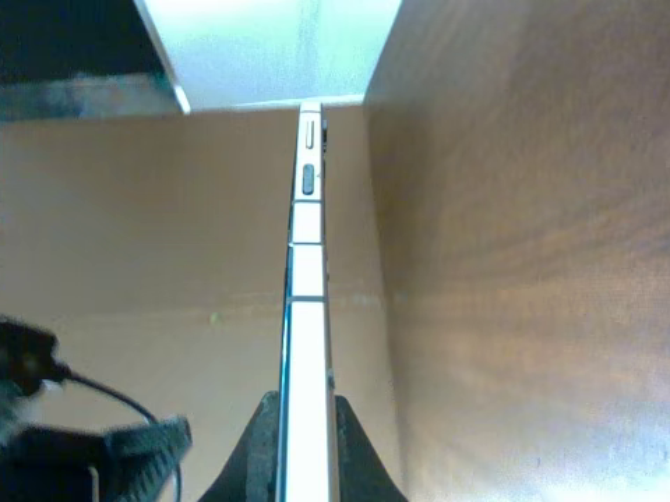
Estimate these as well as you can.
Q: Is point <479, 469> farther from the camera than point <616, 64>? Return a boolean.
A: true
Q: Point <76, 39> or point <579, 293>: which one is farther away from the camera?
A: point <76, 39>
Q: Distance from point <616, 64> to point <183, 285>?
A: 737 mm
Q: Depth estimate for point <183, 285>, please.
A: 833 mm
Q: Find the distance between point <115, 251> and point <76, 39>.
A: 379 mm
Q: Need depth of point <115, 251> from the camera.
A: 832 mm
Q: What's the depth of point <447, 211> in this frame?
A: 548 mm
Q: Give the 3D distance separating point <447, 211> and point <579, 293>.
A: 240 mm
